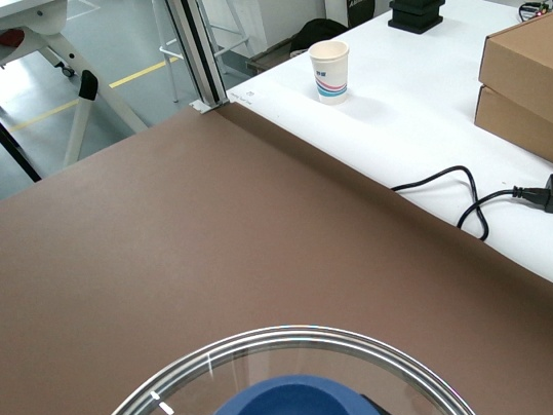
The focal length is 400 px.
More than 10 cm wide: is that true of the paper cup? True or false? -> False
